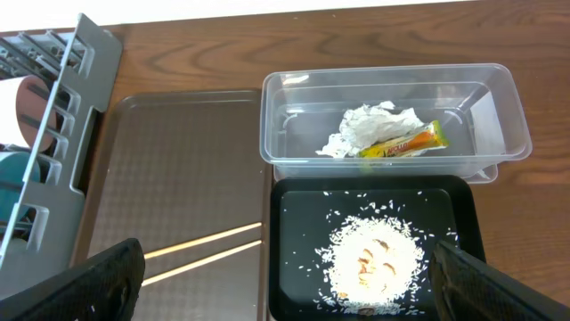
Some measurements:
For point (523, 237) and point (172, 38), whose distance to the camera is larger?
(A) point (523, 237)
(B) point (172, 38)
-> B
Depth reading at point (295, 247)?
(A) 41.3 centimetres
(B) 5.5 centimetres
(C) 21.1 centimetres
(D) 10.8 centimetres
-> A
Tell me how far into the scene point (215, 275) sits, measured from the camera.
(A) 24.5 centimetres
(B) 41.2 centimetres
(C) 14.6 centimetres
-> B
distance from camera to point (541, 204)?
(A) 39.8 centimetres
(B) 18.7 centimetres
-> A
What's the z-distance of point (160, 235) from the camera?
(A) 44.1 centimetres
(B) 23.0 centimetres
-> A
